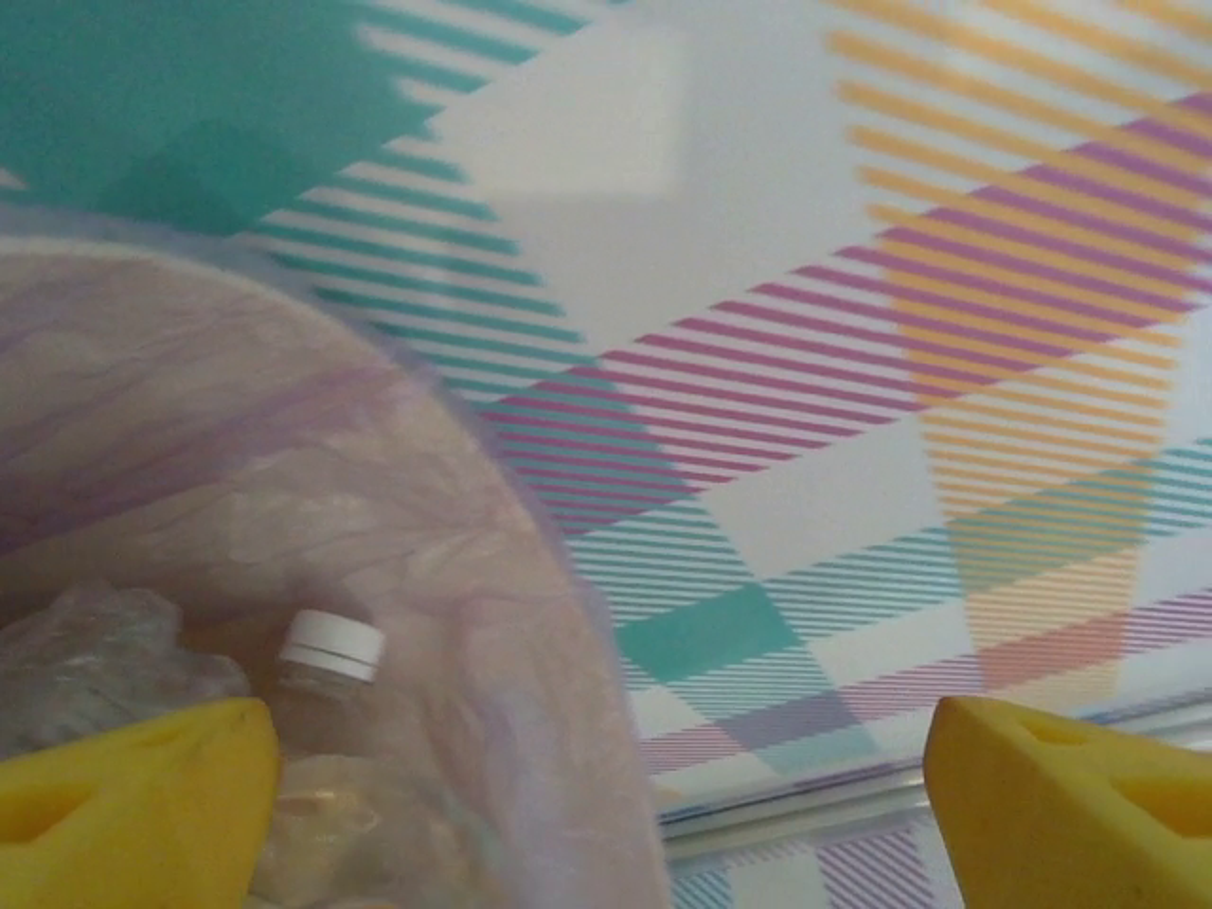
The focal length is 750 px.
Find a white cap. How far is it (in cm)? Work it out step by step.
Pixel: (330, 642)
Opposite edges: (288, 632), (380, 655)
Apparent size = √((380 - 288)² + (655 - 632)²) = 95 px
Physical size ≈ 3.1 cm
Distance = focal length · physical size / apparent size = 750 · 3.1 / 95 = 24.5 cm
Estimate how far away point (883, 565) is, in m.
0.36
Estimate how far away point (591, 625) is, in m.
0.25
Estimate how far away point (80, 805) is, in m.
0.07
